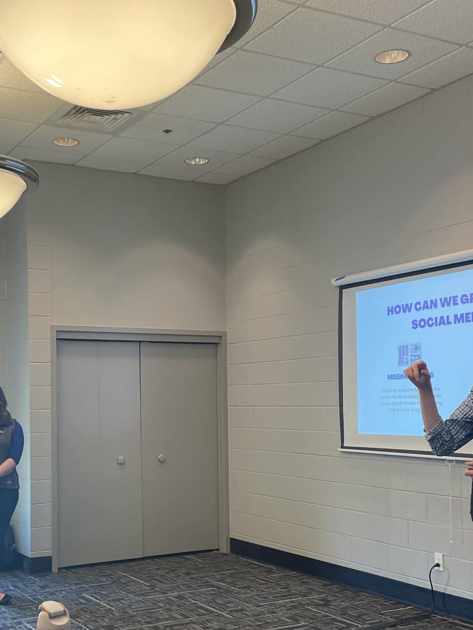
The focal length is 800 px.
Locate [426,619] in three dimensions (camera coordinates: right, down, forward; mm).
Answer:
(1138, 1821, 4698)

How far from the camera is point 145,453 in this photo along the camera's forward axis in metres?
6.71

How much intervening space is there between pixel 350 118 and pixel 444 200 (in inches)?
39.6

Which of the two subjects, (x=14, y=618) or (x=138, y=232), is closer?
(x=14, y=618)

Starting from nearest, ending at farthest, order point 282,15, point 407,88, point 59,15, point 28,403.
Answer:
point 59,15 → point 282,15 → point 407,88 → point 28,403

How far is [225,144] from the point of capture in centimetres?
614

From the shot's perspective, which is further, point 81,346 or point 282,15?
point 81,346

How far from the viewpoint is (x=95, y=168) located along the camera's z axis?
21.7 feet

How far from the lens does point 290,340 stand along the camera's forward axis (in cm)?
632

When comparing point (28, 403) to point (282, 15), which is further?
point (28, 403)

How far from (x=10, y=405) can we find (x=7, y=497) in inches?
48.3

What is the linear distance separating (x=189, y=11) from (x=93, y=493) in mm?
5078

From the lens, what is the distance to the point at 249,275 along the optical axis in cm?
685

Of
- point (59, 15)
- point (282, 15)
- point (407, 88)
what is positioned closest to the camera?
point (59, 15)

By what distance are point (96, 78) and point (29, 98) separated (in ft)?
10.6

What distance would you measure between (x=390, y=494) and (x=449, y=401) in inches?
32.7

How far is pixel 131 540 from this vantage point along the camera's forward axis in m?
6.56

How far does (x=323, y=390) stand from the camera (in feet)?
19.5

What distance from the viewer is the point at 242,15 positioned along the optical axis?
85.7 inches

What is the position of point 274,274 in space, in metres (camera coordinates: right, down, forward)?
(0.30, -0.32, 6.55)

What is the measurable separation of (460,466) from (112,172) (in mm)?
3708

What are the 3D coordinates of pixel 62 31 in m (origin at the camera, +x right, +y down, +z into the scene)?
(-0.41, -0.66, 1.93)

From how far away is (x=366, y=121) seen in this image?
18.8 ft
